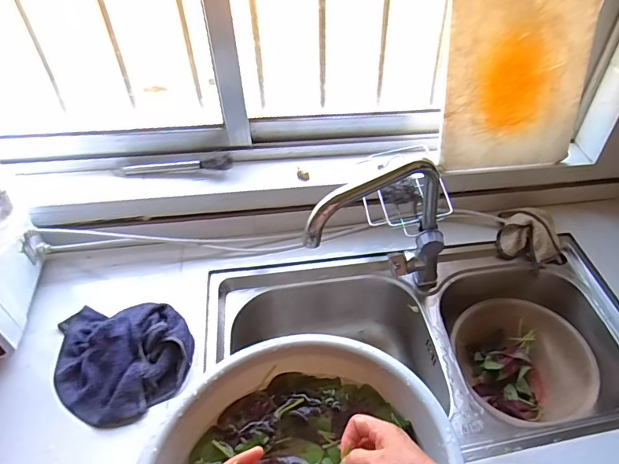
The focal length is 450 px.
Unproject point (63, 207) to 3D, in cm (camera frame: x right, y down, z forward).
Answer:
(-39.5, -3.9, 80.3)

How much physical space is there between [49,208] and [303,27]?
0.512m

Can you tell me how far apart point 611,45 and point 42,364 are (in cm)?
110.2

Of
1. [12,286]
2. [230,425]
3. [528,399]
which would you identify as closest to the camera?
[230,425]

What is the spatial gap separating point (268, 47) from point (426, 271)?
0.479 metres

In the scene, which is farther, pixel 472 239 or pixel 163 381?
pixel 472 239

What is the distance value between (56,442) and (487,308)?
715 millimetres

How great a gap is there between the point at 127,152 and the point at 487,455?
77.9 centimetres

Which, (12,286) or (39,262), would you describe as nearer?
(12,286)

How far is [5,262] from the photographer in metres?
0.696

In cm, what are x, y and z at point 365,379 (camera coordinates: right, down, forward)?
(7.4, 19.0, 56.3)

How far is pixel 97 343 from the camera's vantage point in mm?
672

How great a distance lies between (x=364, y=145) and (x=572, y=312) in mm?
517

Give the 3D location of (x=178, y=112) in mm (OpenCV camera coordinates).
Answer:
(-232, -219, 869)

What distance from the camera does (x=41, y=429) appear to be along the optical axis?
24.68 inches

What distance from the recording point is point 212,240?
0.845 meters

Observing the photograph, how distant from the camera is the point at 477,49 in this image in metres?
0.734

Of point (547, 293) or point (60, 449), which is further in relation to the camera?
point (547, 293)

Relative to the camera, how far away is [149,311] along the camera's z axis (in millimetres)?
701

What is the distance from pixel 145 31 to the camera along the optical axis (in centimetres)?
76.2

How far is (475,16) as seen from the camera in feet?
2.320

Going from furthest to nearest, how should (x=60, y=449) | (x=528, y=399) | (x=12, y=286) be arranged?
(x=528, y=399) → (x=12, y=286) → (x=60, y=449)

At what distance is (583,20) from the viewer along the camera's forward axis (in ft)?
2.406
